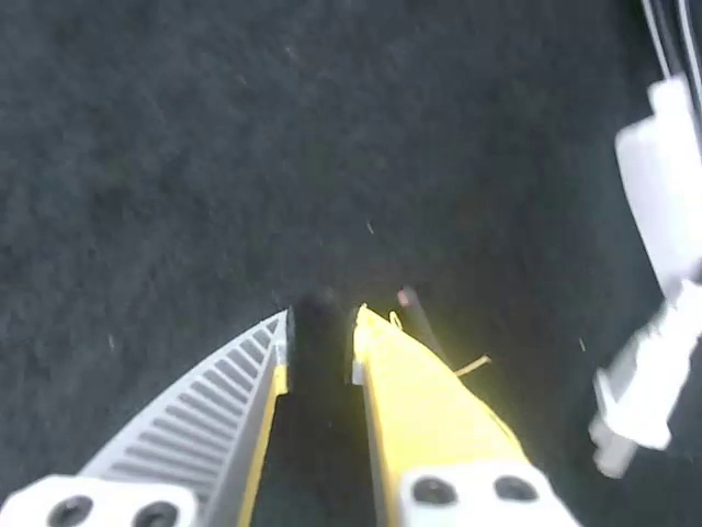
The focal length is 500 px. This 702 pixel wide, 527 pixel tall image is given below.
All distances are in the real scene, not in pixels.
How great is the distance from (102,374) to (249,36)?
0.083 m

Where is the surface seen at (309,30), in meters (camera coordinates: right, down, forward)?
(-0.006, -0.051, 0.112)

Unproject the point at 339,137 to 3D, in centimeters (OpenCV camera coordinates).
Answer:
(0.0, -2.8, 11.6)

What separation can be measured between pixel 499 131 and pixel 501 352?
0.057 metres

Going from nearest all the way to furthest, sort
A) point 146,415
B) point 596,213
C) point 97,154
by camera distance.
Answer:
point 146,415 < point 97,154 < point 596,213

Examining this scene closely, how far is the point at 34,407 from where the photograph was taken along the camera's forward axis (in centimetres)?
11.3

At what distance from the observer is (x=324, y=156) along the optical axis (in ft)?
0.382

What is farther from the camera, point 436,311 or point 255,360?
point 436,311

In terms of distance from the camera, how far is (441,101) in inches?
4.70

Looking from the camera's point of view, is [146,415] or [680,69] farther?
[680,69]

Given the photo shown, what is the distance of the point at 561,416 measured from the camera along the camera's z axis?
0.137 metres

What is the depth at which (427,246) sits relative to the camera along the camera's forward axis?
124 millimetres

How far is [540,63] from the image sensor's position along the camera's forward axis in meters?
0.122

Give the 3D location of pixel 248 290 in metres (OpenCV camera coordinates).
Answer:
(-0.021, 0.008, 0.118)

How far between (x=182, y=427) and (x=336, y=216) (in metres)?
0.057

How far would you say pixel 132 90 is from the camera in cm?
10.8

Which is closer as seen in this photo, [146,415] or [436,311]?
[146,415]

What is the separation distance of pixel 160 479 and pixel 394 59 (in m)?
0.097

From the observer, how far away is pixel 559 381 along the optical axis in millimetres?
135

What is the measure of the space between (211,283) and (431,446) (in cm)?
6.2

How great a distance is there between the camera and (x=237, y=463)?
83 millimetres

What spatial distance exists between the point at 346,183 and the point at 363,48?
31 mm

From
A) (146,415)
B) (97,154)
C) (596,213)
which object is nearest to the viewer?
(146,415)
